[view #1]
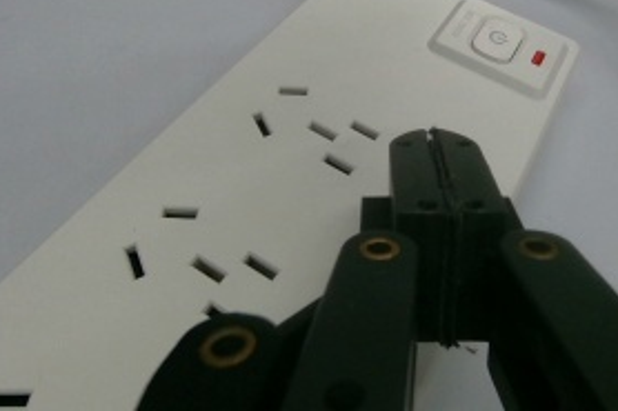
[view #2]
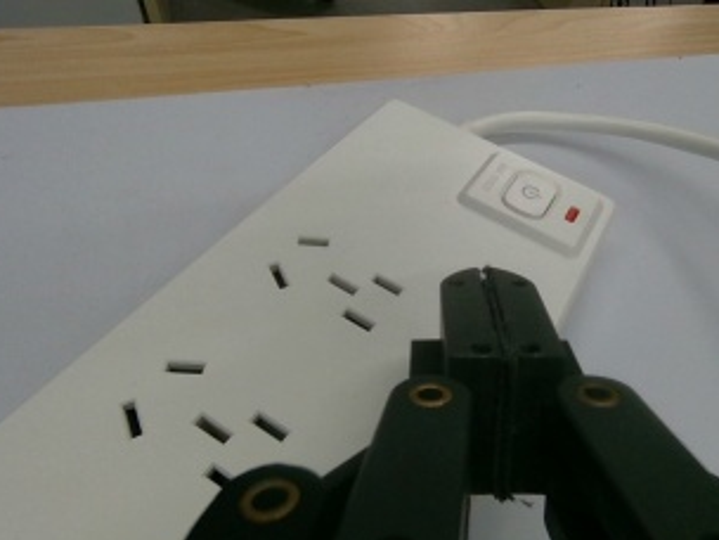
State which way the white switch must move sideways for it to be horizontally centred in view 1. left
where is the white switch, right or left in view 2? right
